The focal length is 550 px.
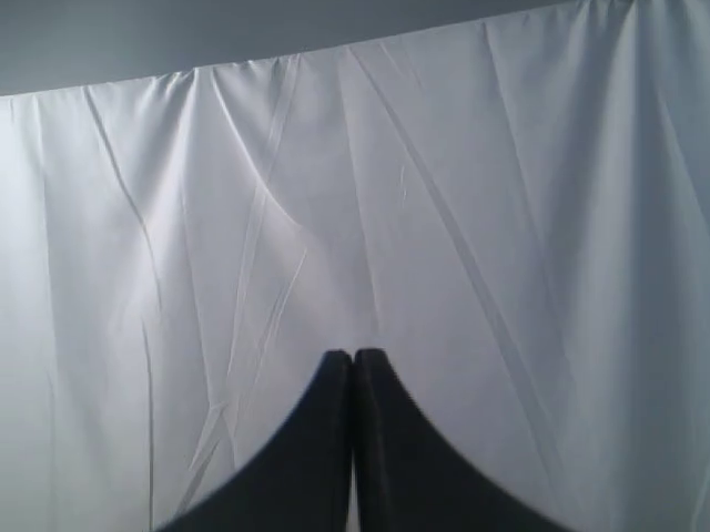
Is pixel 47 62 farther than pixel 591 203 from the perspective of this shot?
Yes

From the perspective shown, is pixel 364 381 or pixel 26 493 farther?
pixel 26 493

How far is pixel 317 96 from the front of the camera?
0.856 m

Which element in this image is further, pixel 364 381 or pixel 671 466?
pixel 671 466

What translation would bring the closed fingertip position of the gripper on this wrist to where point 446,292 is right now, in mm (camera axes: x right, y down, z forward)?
(139, 42, 695)

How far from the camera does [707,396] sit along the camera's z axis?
29.96 inches

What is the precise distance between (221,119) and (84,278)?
331mm

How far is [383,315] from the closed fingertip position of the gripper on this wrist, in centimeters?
70.5

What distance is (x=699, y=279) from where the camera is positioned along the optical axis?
2.546 ft

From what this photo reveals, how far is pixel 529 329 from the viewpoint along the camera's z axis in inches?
31.45

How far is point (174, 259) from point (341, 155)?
0.306 meters

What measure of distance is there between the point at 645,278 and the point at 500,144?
0.280m

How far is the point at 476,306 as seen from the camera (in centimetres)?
80.9

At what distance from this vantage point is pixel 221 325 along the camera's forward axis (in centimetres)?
84.1

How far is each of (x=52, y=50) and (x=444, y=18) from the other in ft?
2.009

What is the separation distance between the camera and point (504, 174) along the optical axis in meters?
0.821

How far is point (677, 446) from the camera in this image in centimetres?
76.0

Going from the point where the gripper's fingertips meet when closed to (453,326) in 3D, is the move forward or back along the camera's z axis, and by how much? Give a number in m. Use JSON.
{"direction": "forward", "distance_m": 0.689}

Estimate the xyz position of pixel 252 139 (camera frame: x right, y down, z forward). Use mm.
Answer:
(-160, -164, 866)

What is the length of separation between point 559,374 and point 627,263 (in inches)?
7.32

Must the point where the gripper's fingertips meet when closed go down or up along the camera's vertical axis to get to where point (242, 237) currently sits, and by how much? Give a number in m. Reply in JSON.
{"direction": "up", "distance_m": 0.040}

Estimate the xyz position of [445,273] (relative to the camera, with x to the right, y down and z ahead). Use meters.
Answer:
(0.137, 0.046, 0.818)

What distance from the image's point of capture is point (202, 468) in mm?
823

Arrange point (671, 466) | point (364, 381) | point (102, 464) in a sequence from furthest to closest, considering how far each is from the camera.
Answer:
point (102, 464) > point (671, 466) > point (364, 381)

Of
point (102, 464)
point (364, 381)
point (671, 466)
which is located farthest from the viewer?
point (102, 464)

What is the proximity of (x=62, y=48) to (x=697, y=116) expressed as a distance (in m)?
0.961

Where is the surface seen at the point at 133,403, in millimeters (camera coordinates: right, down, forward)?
(-337, 247, 844)
